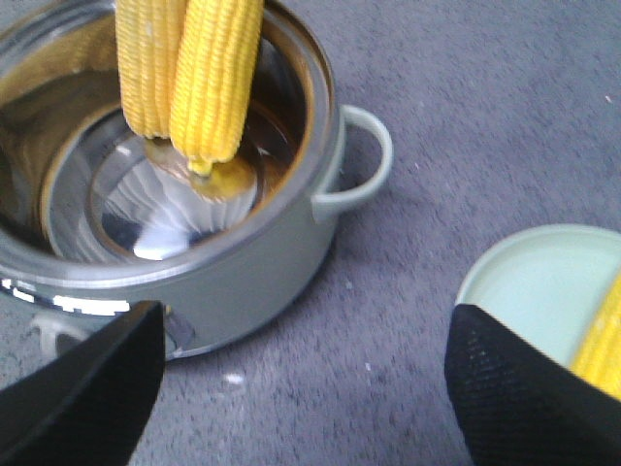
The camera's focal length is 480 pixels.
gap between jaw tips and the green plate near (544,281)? 291 millimetres
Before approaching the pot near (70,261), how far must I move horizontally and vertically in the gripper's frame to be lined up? left: 117 millimetres; down: 34 millimetres
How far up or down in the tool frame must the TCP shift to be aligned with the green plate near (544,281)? down: 99 millimetres
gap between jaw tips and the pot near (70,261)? 168 millimetres
